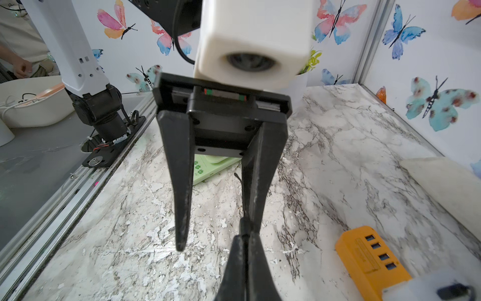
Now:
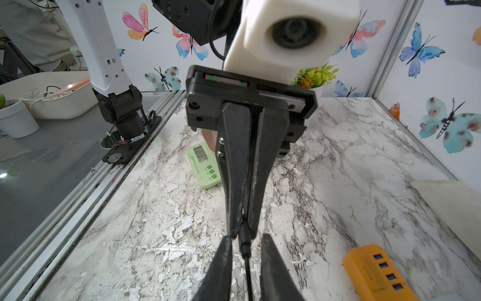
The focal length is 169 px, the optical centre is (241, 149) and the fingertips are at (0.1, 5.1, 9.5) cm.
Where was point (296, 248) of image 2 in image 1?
[287, 238]
